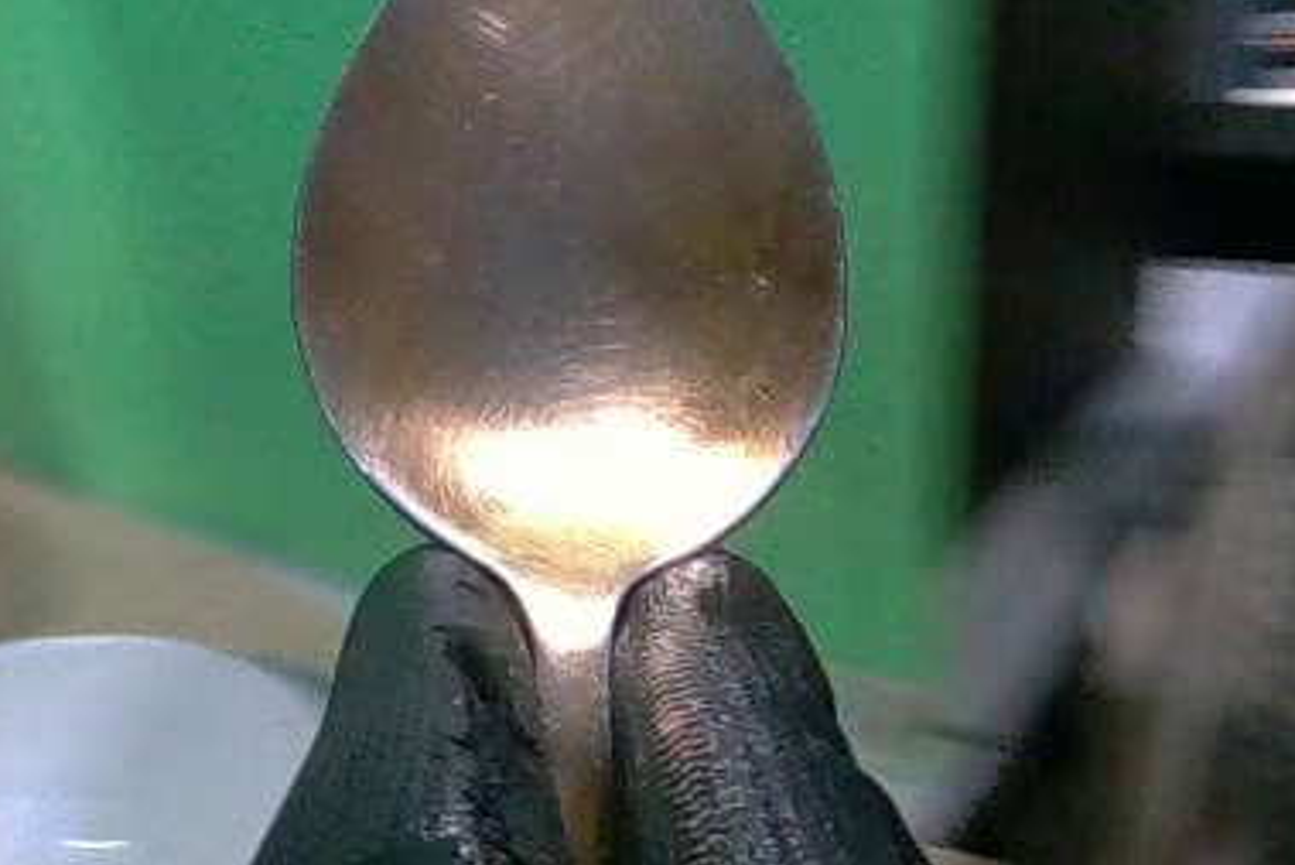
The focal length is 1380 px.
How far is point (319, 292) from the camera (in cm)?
10.9
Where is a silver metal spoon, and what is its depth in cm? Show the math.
Location: (568, 203)
Edge pixels: (367, 475), (837, 203)
Size in pixels = √((837 − 367)² + (475 − 203)²) = 543 px
True size ≈ 4.3 cm
Distance from the camera = focal length × true size ÷ size in pixels = 1380 × 4.3 ÷ 543 = 10.9 cm
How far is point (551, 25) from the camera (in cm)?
10.8
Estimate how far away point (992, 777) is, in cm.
32.6
